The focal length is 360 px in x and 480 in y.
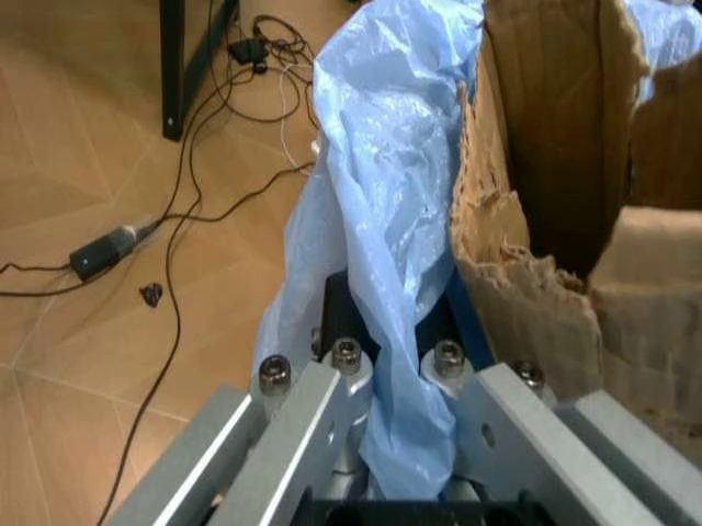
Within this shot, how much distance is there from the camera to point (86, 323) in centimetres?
81.6

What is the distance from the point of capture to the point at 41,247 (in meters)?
0.856

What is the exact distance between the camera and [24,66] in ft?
3.545

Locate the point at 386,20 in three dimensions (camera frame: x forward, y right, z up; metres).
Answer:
(0.100, 0.011, 0.054)

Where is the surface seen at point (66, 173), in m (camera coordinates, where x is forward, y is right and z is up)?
(0.966, -0.779, 0.206)

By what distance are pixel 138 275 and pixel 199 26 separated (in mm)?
797

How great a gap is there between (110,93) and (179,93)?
295 millimetres

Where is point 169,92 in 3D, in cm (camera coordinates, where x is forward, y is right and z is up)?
(104.5, -53.4, 40.3)

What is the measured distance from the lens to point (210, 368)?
870 millimetres

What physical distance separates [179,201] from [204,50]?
0.544m

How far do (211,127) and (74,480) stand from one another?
881 millimetres

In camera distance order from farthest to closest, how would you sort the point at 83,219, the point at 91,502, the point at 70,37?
the point at 70,37, the point at 83,219, the point at 91,502

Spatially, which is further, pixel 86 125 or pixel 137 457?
pixel 86 125

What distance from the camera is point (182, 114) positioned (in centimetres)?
111.7

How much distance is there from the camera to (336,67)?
96 mm

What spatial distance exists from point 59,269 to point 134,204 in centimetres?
22.2

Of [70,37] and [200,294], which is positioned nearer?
[200,294]

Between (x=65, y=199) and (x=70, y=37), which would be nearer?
(x=65, y=199)

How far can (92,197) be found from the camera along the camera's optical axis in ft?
3.157

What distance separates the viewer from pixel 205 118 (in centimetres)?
124.8

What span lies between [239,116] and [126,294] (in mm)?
663

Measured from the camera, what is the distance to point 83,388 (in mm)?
758

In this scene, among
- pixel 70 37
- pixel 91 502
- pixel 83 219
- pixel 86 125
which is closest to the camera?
pixel 91 502
